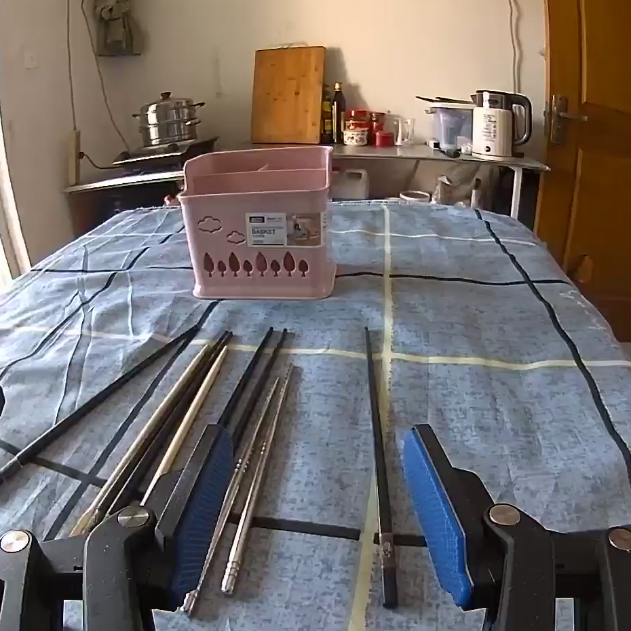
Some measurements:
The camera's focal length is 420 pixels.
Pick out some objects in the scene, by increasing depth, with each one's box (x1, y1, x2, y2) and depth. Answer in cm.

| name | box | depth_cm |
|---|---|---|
| silver metal chopstick | [221, 367, 294, 595] | 17.2 |
| black chopstick | [364, 328, 398, 609] | 19.2 |
| pink plastic basket | [179, 147, 336, 299] | 38.0 |
| white electric kettle | [472, 90, 532, 159] | 115.5 |
| clear plastic container | [427, 103, 474, 155] | 137.8 |
| stainless steel pot | [133, 92, 205, 147] | 141.9 |
| glass jar | [344, 109, 371, 147] | 154.3 |
| wooden cutting board | [250, 47, 326, 144] | 157.5 |

